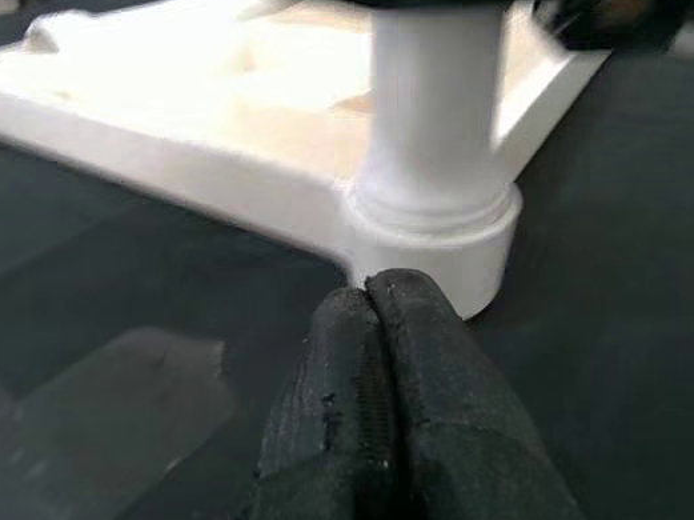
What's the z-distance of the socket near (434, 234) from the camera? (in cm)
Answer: 14.6 cm
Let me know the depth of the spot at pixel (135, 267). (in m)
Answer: 0.201 m
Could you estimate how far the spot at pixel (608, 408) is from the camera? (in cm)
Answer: 14.1 cm
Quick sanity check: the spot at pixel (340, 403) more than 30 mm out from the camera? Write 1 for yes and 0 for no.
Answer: 1
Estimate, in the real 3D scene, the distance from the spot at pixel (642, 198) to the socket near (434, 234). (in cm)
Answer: 12.2 cm
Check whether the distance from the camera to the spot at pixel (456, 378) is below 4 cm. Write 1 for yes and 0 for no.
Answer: 0
